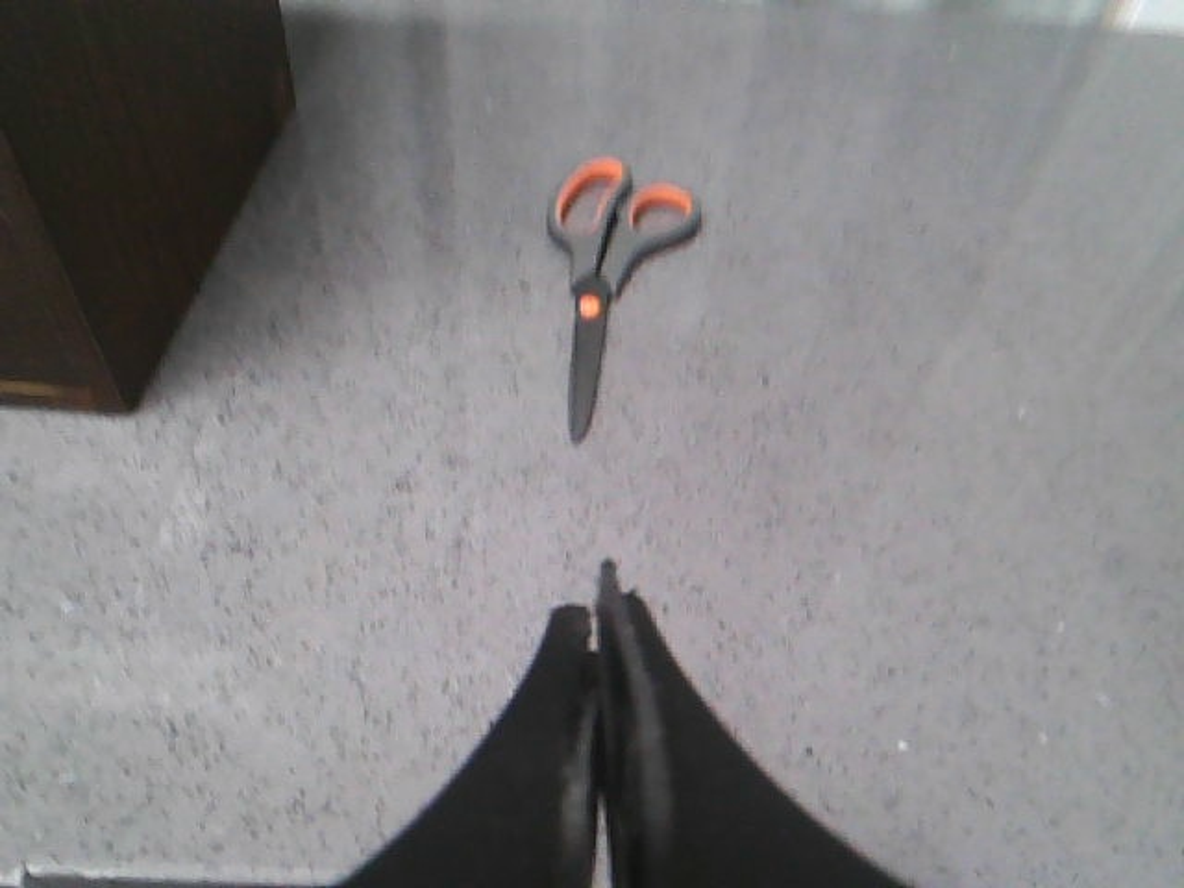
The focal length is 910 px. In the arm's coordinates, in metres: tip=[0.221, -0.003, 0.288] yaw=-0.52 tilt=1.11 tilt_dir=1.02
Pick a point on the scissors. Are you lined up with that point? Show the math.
Scissors: at (611, 245)
Going straight down, the gripper lands: below the image
Offset right in the image ≈ 0.015 m
Offset up in the image ≈ 0.321 m
Image right, in the arm's axes = (cos(yaw), sin(yaw)) = (cos(-0.52), sin(-0.52)) = (0.868, -0.497)
Image up, in the arm's axes = (-sin(yaw), cos(yaw)) = (0.497, 0.868)
Move = offset right × image right + offset up × image up = 0.015 × (0.868, -0.497) + 0.321 × (0.497, 0.868) = (0.173, 0.271) m
Goal = tip + move = (0.221, -0.003) + (0.173, 0.271) = (0.394, 0.268) m
Length of the move = √(0.173² + 0.271²) = 0.322 m
Lined up (within 0.02 m)? 0.322 ≥ 0.02, so no
